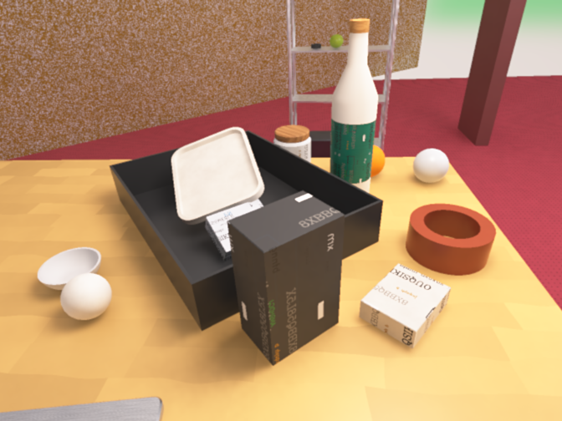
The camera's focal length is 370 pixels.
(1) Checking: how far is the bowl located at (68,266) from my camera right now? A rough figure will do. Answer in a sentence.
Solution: The image puts the bowl located at (68,266) at a depth of 55cm.
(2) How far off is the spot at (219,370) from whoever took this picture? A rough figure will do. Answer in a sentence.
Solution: The scene depth at the spot at (219,370) is 40cm.
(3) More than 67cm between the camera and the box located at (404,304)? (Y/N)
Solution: N
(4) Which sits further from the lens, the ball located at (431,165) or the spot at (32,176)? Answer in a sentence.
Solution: In terms of distance to the camera, between the spot at (32,176) and the ball located at (431,165) the larger belongs to the spot at (32,176).
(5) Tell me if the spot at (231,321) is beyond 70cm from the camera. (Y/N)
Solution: N
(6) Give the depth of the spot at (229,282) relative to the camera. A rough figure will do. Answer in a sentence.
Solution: The estimated depth of the spot at (229,282) from the camera is 44cm.
